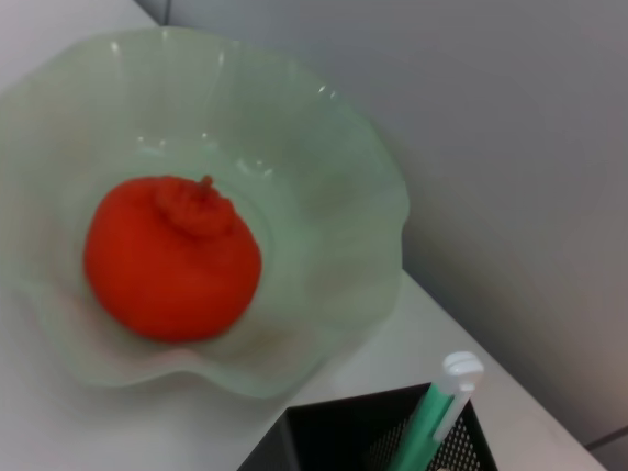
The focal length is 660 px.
The spot at x=355, y=258 is at a depth of 362 mm.
Of the spot at x=449, y=191 and the spot at x=189, y=215, the camera is farther from the spot at x=449, y=191.
The real-world distance between the spot at x=191, y=273 and the spot at x=189, y=215 is approximately 27 mm.
The distance from the camera to the spot at x=349, y=179 is 381 mm.
Looking through the camera, the spot at x=388, y=168 is about 385 mm away.
The spot at x=191, y=273 has a depth from the camera of 302 mm.
The spot at x=507, y=338 has a depth from the camera of 402 mm.
